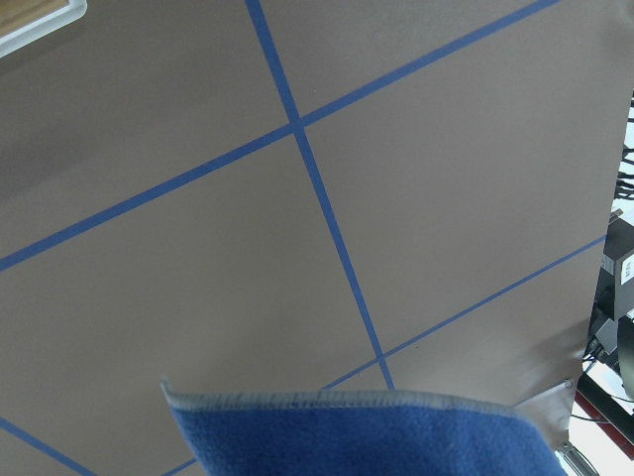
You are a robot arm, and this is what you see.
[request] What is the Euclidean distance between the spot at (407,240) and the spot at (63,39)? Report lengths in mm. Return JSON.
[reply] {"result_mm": 392}
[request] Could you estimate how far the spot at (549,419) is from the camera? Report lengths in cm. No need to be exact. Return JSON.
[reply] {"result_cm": 110}
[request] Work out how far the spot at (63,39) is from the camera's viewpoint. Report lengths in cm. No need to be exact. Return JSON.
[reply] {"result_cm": 31}
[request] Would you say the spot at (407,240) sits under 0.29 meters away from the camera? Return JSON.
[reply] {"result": false}
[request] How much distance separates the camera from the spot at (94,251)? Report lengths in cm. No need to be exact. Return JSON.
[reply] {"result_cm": 40}
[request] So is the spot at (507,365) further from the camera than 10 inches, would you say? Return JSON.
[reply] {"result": true}
